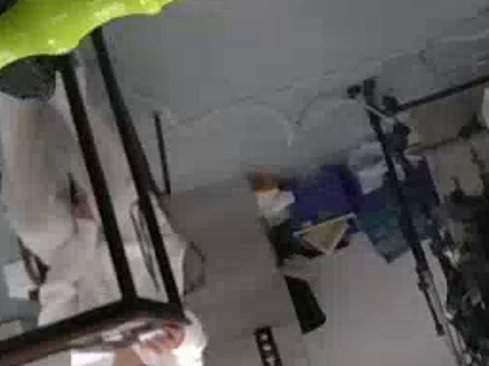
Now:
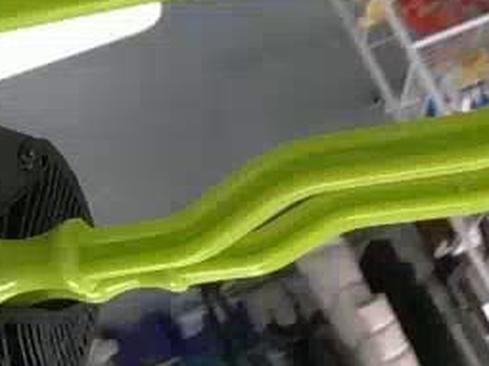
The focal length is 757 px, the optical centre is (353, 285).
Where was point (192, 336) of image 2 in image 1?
[370, 192]
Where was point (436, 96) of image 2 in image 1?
out of view
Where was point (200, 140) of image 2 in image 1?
out of view
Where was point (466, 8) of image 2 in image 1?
out of view
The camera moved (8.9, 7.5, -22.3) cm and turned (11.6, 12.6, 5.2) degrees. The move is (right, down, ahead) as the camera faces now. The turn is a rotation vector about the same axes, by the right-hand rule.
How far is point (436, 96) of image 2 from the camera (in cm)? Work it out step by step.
Match in image 1: out of view, so can't triangulate
Depth ≈ 154.0 cm
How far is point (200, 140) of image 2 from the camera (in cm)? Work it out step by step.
Match in image 1: out of view, so can't triangulate
Depth ≈ 292.5 cm
